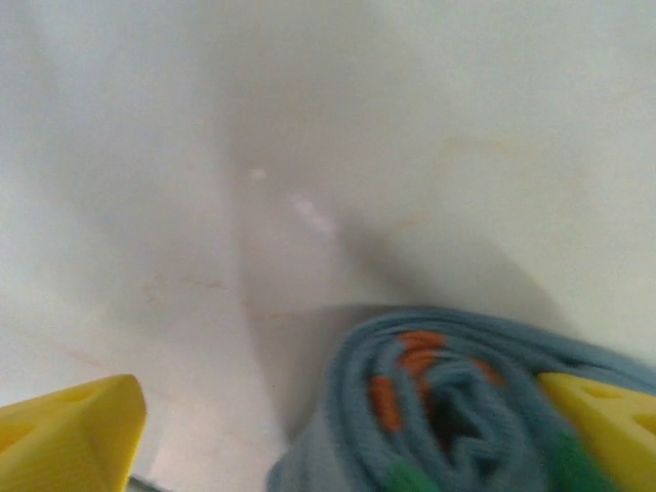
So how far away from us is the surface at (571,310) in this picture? roughly 9 cm
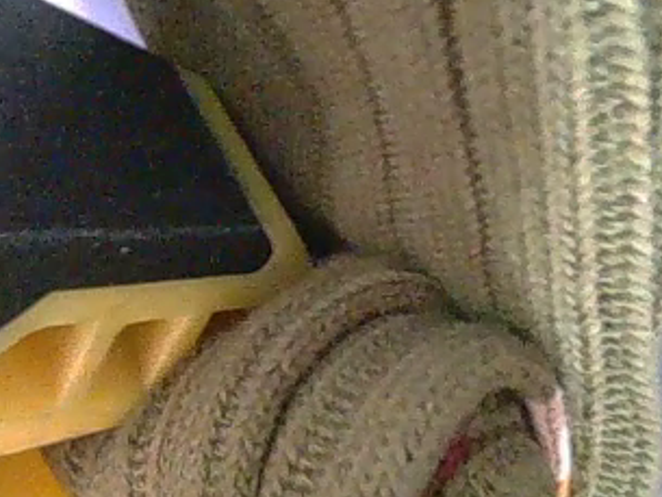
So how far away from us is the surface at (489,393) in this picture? roughly 7 cm
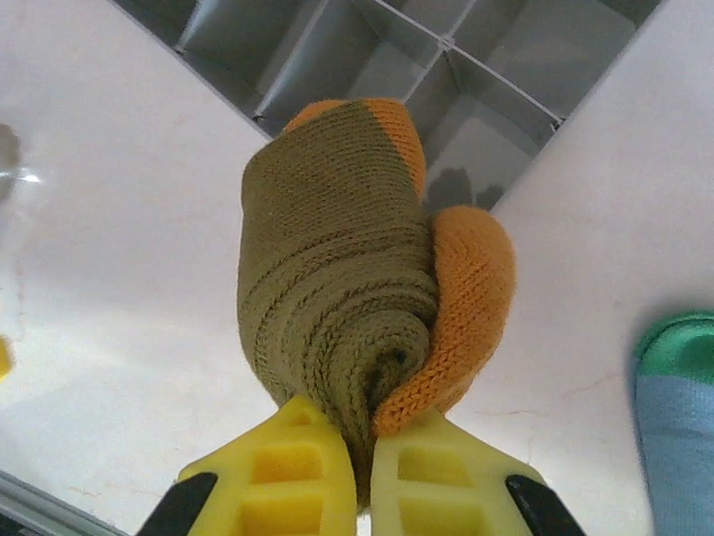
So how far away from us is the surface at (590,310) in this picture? roughly 25 cm
